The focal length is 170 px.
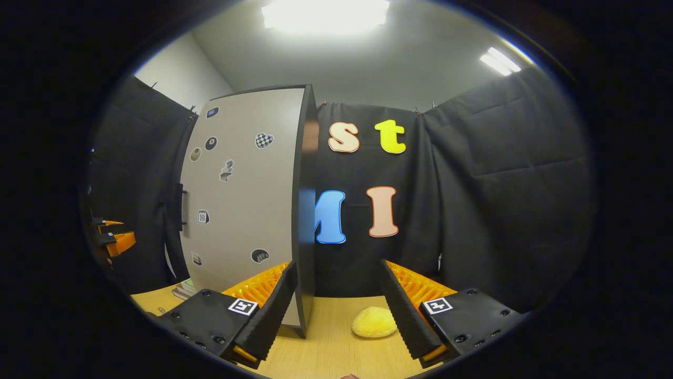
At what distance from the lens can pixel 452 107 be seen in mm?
634

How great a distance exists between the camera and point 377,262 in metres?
0.829

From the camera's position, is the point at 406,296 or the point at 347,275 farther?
the point at 347,275

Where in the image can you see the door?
(241, 200)

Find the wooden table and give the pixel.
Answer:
[337,352]

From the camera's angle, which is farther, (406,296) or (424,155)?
(424,155)

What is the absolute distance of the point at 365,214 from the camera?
0.873m

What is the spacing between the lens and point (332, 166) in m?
0.925

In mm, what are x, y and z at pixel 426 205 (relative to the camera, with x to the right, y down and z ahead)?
(453, 66, 779)

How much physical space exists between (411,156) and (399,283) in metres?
0.926

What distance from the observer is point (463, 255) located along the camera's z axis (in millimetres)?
539

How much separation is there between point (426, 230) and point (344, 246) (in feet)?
1.451

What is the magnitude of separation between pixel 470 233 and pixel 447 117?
680 millimetres

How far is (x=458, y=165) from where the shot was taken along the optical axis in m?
0.638

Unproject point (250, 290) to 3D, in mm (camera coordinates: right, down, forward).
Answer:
(-59, 74, 84)

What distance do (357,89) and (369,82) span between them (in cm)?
15.4

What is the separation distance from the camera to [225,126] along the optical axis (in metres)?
0.320

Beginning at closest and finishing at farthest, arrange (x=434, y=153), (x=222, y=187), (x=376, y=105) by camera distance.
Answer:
(x=222, y=187)
(x=434, y=153)
(x=376, y=105)

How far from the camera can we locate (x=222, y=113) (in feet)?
1.044
